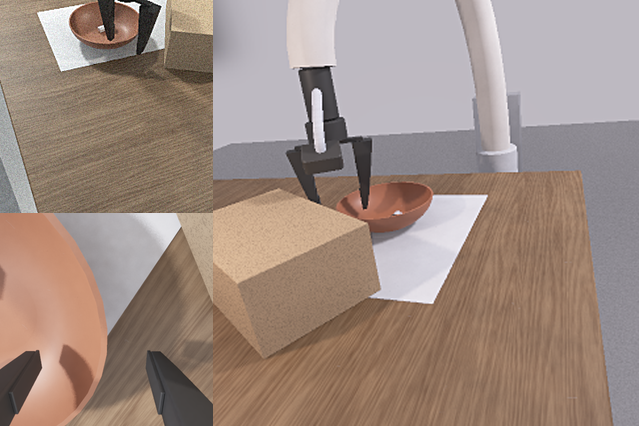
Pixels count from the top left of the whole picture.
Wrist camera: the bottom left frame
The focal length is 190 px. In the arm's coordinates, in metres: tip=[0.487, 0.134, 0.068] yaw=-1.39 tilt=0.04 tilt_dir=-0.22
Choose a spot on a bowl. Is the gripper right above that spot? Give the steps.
Bowl: at (35, 312)
Spot straight below the gripper: (95, 340)
Error right in the image ≈ -0.039 m
Error up in the image ≈ 0.022 m
Image right, in the arm's axes = (cos(yaw), sin(yaw)) = (cos(-1.39), sin(-1.39)) = (0.180, -0.984)
Image up, in the arm's axes = (-sin(yaw), cos(yaw)) = (0.984, 0.180)
Move = error right × image right + error up × image up = -0.039 × (0.180, -0.984) + 0.022 × (0.984, 0.180) = (0.015, 0.042) m
Target = tip + move = (0.487, 0.134) + (0.015, 0.042) = (0.502, 0.176) m
Distance to move = √(0.015² + 0.042²) = 0.045 m
Lined up (within 0.02 m)? 0.045 ≥ 0.02, so no
